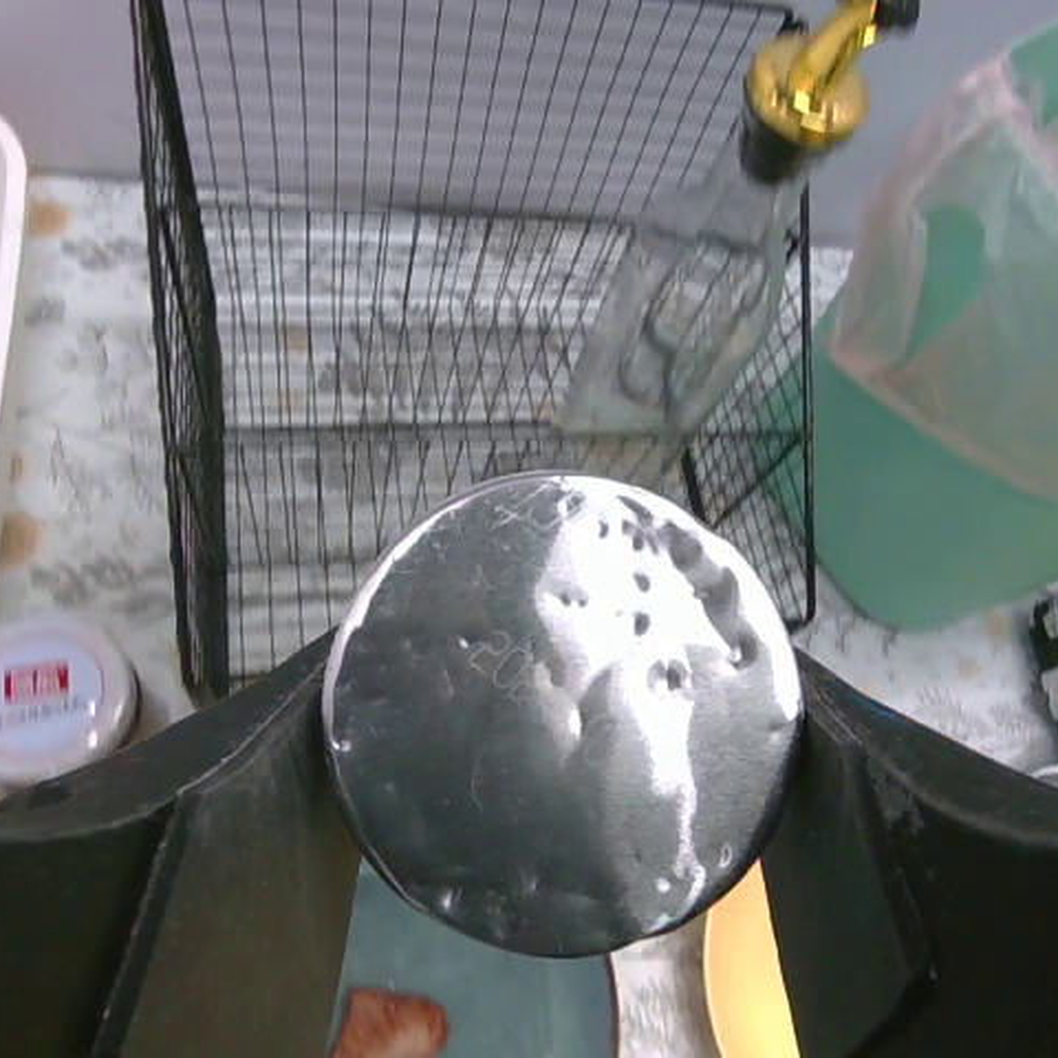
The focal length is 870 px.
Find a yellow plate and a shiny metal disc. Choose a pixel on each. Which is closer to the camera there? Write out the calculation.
Yellow plate: pixel (748, 1001), depth ≈ 40.8 cm
Shiny metal disc: pixel (560, 682), depth ≈ 10.2 cm
Comparison: 10.2 < 40.8
Closer to the camera: shiny metal disc
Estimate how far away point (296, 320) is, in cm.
50.8
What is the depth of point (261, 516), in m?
0.454
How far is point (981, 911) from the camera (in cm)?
6.1
